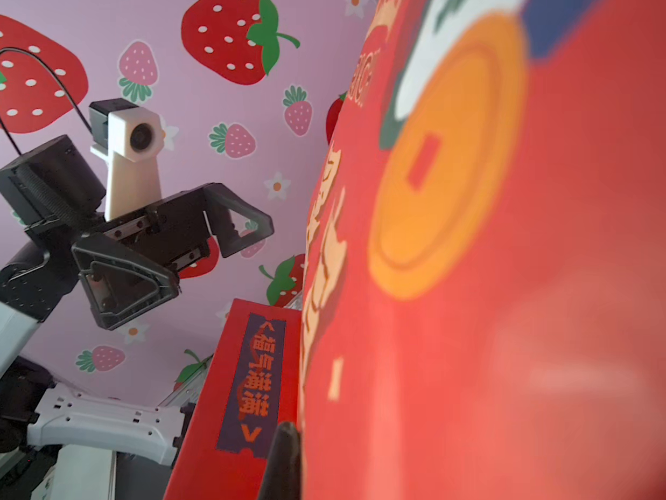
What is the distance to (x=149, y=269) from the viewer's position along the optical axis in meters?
0.241

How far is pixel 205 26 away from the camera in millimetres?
640

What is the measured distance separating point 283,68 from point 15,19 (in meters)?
0.453

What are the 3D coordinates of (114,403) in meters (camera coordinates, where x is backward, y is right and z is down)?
(-0.497, -0.315, 0.205)

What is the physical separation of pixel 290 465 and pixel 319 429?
0.036 feet

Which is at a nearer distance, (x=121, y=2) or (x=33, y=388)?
(x=33, y=388)

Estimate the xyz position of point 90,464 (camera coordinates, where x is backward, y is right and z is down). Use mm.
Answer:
(-785, -552, 453)

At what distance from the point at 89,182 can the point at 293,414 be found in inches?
10.72

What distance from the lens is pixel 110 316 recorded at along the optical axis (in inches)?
9.95

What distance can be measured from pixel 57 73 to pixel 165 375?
0.631 meters

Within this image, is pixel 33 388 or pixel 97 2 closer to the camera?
pixel 33 388

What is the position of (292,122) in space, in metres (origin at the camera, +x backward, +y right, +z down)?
(-0.770, -0.091, -0.258)

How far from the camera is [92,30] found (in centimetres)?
56.9

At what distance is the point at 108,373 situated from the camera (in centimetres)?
78.2

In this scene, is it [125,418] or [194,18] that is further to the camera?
[194,18]

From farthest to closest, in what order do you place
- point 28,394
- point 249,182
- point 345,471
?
point 249,182 > point 28,394 > point 345,471

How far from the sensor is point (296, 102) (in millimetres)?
760

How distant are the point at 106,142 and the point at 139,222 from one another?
0.059m

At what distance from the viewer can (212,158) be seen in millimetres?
724

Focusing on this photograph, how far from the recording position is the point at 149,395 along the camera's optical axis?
0.847m

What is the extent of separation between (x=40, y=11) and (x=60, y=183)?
1.573 feet

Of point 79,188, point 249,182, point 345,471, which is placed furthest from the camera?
point 249,182

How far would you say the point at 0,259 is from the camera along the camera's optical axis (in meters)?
0.619
